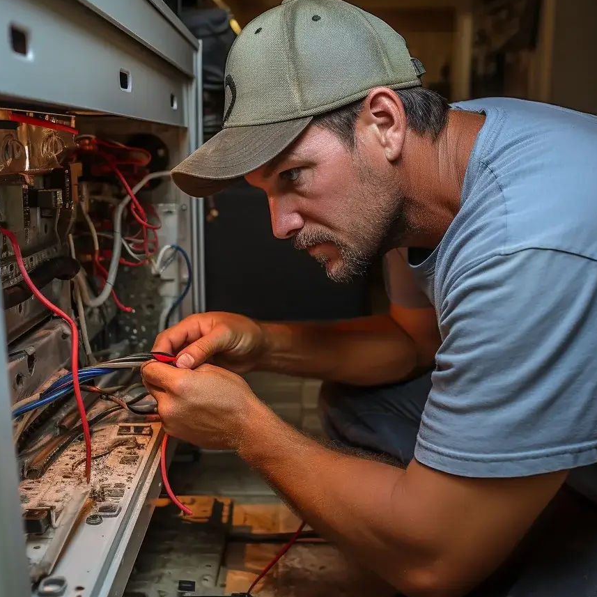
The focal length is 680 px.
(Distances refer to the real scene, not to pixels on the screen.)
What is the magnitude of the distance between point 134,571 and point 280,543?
31cm

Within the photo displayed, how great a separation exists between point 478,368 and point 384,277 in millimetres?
761

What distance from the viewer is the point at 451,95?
2.96 metres

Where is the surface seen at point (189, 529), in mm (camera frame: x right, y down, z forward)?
(-238, 507, 1490)

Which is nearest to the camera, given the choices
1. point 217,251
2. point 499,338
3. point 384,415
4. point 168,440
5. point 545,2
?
point 499,338

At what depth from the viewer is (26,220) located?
106cm

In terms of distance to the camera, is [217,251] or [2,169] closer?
[2,169]

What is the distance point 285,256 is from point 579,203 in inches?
51.0

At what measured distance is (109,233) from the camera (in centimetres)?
149

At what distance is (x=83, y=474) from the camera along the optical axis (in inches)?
39.9

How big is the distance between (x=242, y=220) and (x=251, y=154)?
1.11 meters

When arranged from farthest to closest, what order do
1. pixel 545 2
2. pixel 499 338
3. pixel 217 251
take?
1. pixel 545 2
2. pixel 217 251
3. pixel 499 338

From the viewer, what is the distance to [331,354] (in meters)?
1.43

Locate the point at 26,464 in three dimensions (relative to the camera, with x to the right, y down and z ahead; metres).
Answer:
(-0.39, 0.24, 0.98)

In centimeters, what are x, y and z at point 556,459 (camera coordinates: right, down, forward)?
(29, 18, 76)

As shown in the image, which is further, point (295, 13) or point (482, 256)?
point (295, 13)

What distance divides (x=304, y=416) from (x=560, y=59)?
1555mm

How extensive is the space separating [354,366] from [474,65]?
1.90m

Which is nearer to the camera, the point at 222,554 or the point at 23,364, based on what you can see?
the point at 23,364

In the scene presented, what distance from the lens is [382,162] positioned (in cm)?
92

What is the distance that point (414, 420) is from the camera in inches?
57.6

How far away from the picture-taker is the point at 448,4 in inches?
113

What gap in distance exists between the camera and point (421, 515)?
32.3 inches
